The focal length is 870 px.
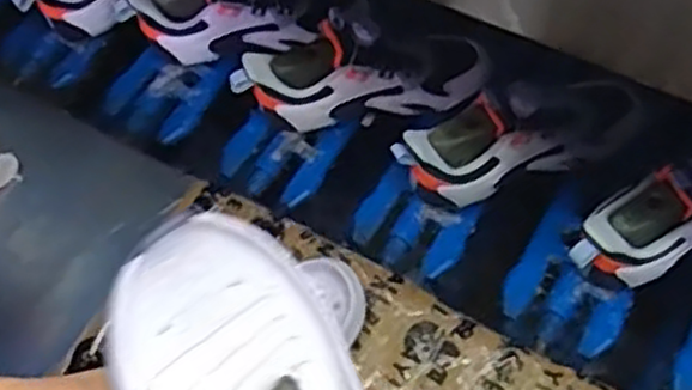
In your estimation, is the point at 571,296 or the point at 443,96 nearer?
the point at 571,296

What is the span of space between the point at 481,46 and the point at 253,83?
20.8 cm

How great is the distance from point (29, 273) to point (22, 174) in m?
0.091

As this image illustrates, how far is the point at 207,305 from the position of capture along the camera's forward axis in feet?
1.110

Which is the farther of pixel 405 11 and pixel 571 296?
pixel 405 11

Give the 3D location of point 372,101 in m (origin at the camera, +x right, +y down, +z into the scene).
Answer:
(0.023, -0.081, 0.752)

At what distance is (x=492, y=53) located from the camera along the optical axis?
772mm

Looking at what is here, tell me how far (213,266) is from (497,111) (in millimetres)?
380

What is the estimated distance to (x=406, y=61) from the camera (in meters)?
0.740

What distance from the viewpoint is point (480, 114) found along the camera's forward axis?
0.678 metres

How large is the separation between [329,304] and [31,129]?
0.358 m

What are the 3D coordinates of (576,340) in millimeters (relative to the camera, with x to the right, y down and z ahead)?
(179, 113, 677)

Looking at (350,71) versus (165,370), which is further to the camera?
(350,71)

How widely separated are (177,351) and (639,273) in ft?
1.424

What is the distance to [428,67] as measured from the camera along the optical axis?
2.469 feet

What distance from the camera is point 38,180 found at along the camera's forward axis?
0.787m

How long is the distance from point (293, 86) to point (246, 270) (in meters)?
0.405

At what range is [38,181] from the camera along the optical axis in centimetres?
78.6

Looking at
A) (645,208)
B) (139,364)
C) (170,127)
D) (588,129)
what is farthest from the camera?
(170,127)

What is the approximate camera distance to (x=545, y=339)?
68.0 cm

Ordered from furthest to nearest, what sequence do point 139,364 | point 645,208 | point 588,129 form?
point 588,129
point 645,208
point 139,364

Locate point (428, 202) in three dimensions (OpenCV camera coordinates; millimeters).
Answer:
(69, 7, 736)

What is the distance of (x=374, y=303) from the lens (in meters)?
0.672
